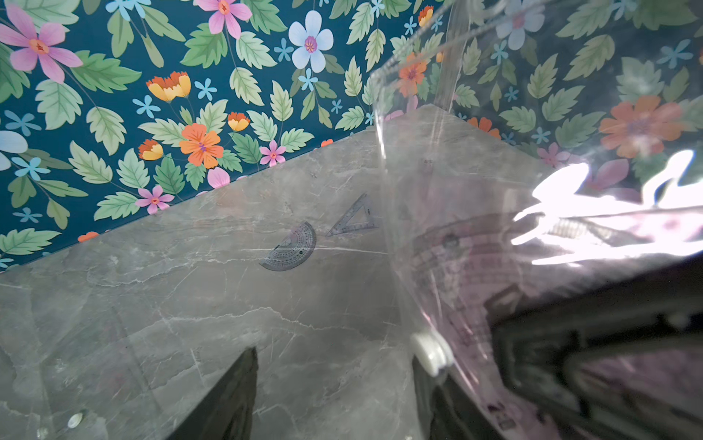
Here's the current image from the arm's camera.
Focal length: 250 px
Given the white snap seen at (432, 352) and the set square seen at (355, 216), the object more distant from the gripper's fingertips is the set square.
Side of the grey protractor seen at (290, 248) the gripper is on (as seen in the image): right
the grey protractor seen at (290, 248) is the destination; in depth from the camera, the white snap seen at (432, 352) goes farther
